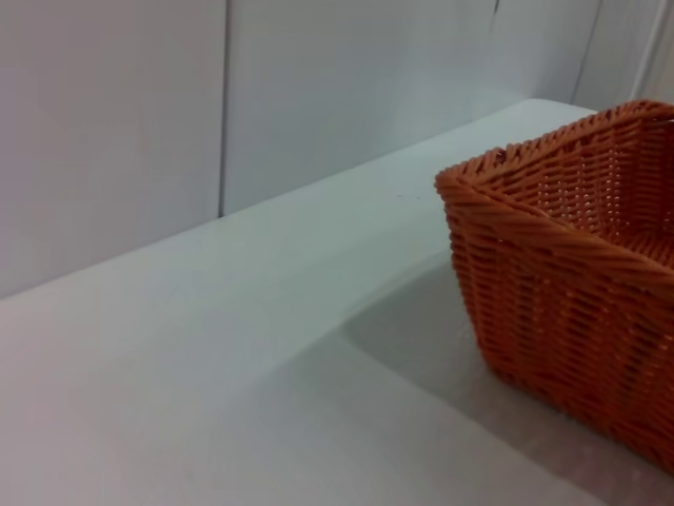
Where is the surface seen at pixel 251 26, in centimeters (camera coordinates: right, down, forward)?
(-5.8, -16.9, 47.6)

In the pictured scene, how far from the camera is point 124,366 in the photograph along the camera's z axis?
38.2cm

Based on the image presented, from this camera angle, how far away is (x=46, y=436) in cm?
33.2

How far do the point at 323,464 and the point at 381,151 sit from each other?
1.390 ft

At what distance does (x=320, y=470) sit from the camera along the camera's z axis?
0.331m

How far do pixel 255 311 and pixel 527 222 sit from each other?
0.644 feet

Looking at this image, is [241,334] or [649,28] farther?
[649,28]

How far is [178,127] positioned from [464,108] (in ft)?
1.451

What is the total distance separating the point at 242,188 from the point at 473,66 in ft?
1.224

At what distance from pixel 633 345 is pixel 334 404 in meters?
0.162

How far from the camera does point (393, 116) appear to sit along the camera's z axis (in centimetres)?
68.2

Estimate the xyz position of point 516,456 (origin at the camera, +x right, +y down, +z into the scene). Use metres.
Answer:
(0.102, 0.110, 0.353)

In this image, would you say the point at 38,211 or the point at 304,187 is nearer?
the point at 38,211

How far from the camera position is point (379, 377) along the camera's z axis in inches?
15.63

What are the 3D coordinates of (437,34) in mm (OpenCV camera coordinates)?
(113, -233, 678)

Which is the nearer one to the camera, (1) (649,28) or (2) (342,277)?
(2) (342,277)

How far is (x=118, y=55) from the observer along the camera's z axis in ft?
1.332

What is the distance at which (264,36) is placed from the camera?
49.1 centimetres

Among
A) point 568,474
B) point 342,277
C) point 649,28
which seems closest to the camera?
point 568,474

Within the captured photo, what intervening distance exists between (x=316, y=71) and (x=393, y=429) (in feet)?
1.066

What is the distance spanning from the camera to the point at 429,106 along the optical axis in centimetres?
73.1

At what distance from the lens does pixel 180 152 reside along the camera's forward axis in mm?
480

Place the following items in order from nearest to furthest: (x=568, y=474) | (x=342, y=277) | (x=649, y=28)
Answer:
(x=568, y=474), (x=342, y=277), (x=649, y=28)
